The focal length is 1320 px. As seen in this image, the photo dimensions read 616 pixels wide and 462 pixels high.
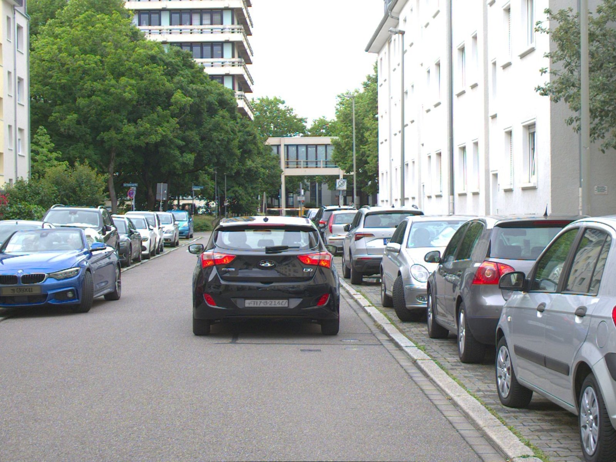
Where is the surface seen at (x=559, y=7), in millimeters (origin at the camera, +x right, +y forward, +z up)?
(5358, 28032, 4716)

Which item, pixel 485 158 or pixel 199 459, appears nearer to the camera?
pixel 199 459

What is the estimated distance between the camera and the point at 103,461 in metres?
8.04

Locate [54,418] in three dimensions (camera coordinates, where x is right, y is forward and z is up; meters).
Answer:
(-1.87, 9.74, -1.38)

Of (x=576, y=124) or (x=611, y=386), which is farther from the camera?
(x=576, y=124)

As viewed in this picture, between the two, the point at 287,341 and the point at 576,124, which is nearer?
the point at 287,341

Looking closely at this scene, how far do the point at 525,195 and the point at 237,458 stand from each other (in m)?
24.9

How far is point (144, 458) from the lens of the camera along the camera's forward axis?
810 centimetres

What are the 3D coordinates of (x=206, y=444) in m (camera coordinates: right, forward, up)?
(-0.66, 8.60, -1.38)

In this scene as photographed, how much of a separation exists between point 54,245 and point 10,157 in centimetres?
4475

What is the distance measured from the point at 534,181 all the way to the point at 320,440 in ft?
75.9

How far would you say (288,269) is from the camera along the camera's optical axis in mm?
15103

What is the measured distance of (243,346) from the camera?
14839 millimetres

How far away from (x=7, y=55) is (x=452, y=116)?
29.9 meters

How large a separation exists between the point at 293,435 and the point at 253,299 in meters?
5.96

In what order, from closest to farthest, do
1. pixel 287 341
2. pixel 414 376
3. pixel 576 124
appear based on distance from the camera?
pixel 414 376
pixel 287 341
pixel 576 124

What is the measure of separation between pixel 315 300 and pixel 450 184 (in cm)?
3145

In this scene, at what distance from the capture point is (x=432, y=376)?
40.7 feet

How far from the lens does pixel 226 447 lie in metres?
8.52

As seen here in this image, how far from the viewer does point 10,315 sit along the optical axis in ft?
66.6

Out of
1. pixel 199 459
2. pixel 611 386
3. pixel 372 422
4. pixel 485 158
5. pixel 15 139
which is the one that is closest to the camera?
pixel 611 386

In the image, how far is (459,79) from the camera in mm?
42873

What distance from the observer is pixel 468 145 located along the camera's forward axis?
41.9 metres
